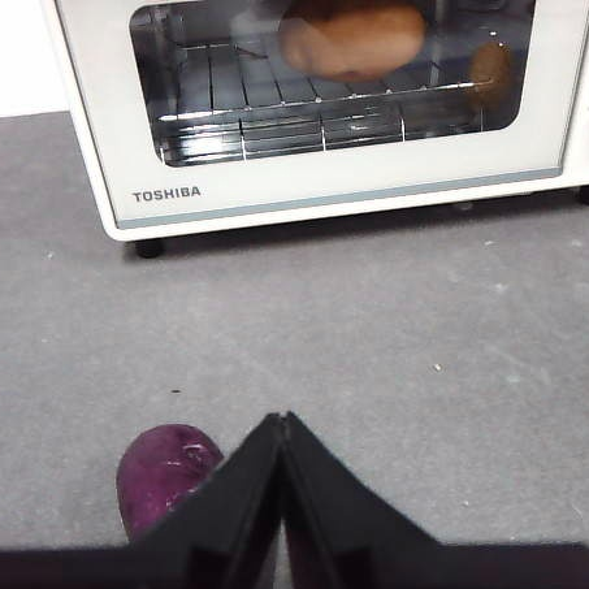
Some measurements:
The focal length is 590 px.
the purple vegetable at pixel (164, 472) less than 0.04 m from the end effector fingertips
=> no
